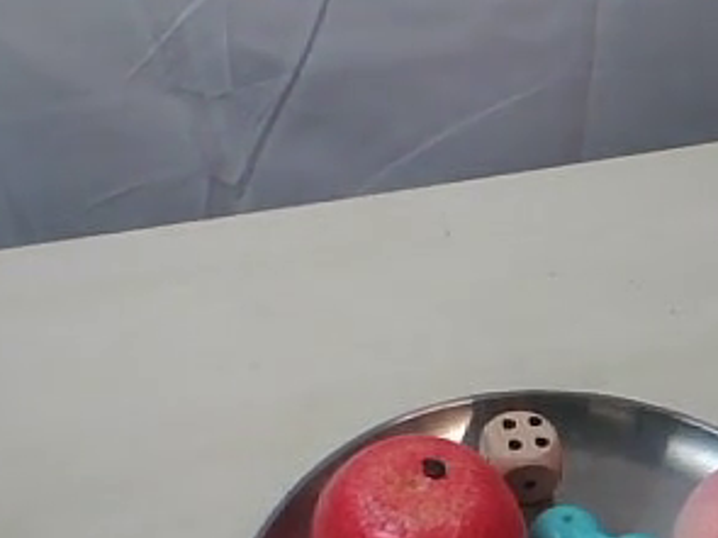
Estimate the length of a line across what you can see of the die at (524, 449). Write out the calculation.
Real span ≈ 3.9 cm
Opposite edges: (499, 415), (553, 487)
Span in the image = √((553 − 499)² + (487 − 415)²) = 90 px
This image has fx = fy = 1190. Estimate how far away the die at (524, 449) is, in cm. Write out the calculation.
Distance = focal length × real span / span in the image = 1190 × 3.9 / 90 = 51.6 cm
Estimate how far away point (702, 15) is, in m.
0.853
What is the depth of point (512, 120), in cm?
88.3
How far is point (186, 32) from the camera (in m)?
0.778
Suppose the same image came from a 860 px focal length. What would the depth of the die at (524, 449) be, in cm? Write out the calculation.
Distance = focal length × real span / span in the image = 860 × 3.9 / 90 = 37.3 cm
